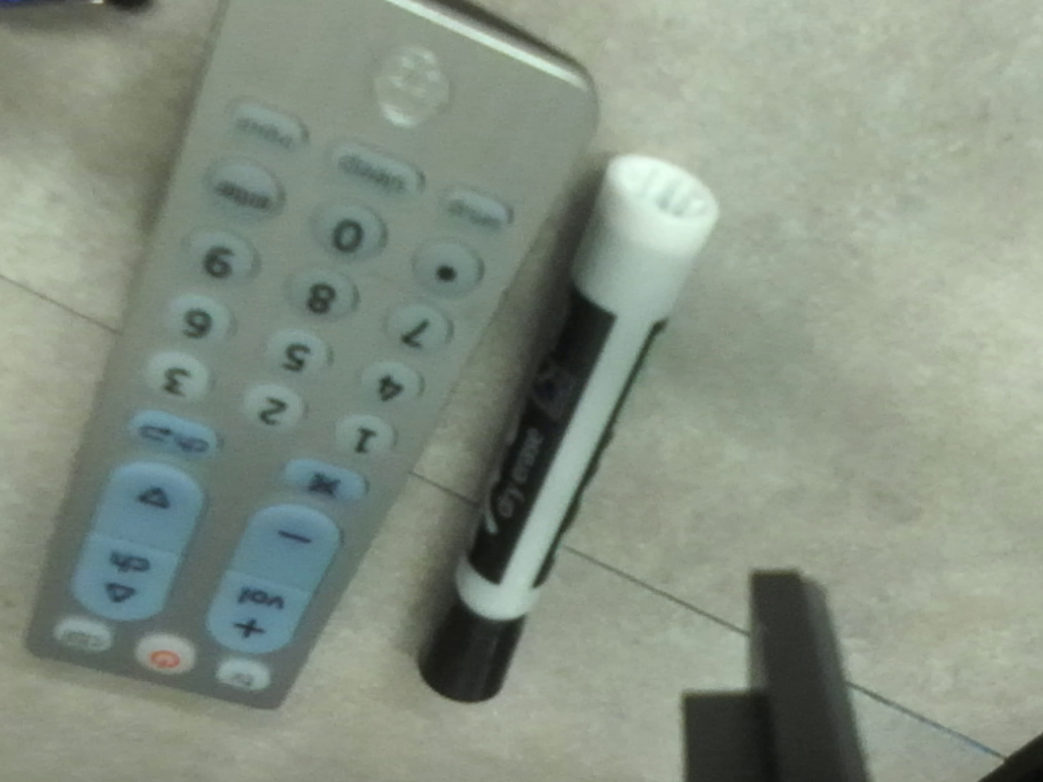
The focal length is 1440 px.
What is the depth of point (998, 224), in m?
0.242
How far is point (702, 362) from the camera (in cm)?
25.7
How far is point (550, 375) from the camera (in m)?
0.239
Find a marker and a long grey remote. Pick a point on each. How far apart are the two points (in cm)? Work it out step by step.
Marker: at (655, 210), depth ≈ 21.6 cm
Long grey remote: at (387, 125), depth ≈ 18.9 cm
Gap in the image plane ≈ 3.4 cm
Depth gap = 21.6 - 18.9 = 2.7 cm
Distance = √(gap in the image plane² + depth gap²) = √(3.4² + 2.7²) = 4.3 cm
